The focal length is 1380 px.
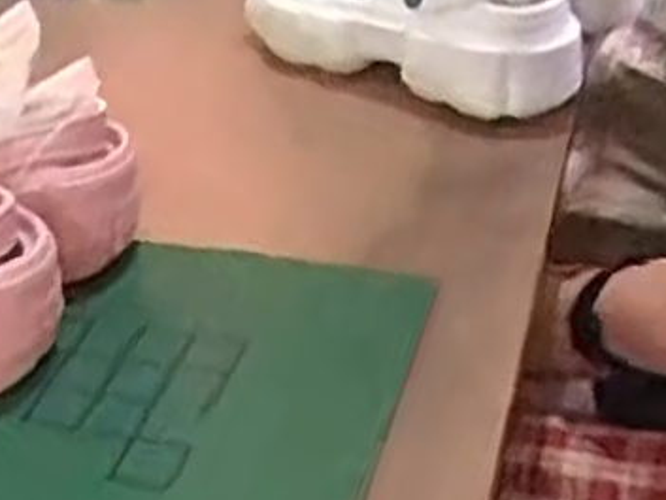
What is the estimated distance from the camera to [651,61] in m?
1.122

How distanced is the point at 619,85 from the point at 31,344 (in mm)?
649

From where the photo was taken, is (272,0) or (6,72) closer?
(6,72)

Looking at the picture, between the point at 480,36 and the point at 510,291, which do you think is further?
the point at 480,36

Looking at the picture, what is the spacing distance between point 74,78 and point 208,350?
17.2cm

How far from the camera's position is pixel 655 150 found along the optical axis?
45.56 inches

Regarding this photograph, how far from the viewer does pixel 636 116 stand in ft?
3.777

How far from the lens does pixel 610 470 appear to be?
82.4 centimetres

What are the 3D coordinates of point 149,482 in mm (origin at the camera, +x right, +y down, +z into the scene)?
(-83, 105, 631)

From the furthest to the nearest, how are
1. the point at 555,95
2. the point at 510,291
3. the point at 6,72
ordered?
the point at 555,95 → the point at 6,72 → the point at 510,291

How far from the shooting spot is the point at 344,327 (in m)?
0.716

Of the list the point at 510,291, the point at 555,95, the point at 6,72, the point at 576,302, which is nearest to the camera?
the point at 510,291

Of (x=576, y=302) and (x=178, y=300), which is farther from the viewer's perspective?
(x=576, y=302)

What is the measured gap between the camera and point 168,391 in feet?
2.144

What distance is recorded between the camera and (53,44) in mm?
1107

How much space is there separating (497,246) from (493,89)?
0.740 feet

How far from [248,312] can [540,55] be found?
0.960 ft

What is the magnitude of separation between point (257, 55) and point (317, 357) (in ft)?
1.148

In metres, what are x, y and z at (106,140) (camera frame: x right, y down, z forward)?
(-0.126, -0.061, 0.759)

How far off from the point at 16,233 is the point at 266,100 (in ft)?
1.069

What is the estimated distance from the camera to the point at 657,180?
1.179 meters

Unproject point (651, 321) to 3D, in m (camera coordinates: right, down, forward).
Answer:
(0.174, 0.039, 0.766)

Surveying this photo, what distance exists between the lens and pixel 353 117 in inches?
36.58
